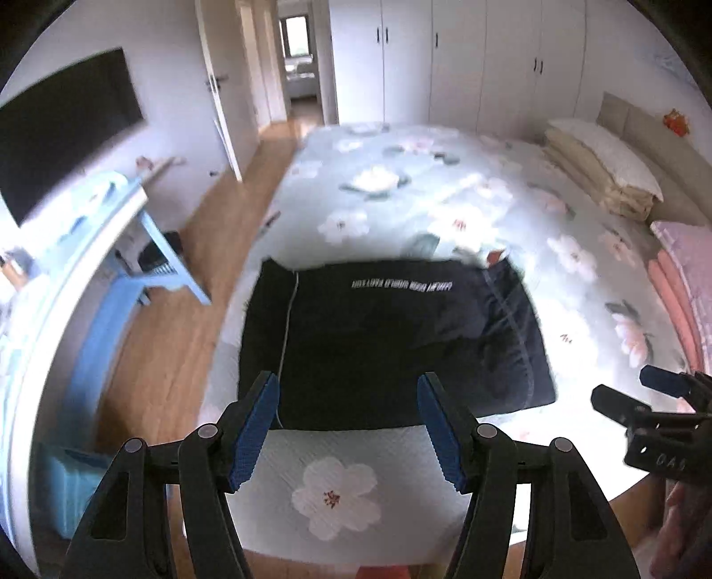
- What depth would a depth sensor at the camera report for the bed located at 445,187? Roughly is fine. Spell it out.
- eight hundred ten millimetres
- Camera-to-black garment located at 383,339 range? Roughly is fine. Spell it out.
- four hundred seven millimetres
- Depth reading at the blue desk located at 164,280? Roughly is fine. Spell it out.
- one thousand one hundred forty-five millimetres
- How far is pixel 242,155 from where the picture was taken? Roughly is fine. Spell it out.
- two thousand one hundred twenty-seven millimetres
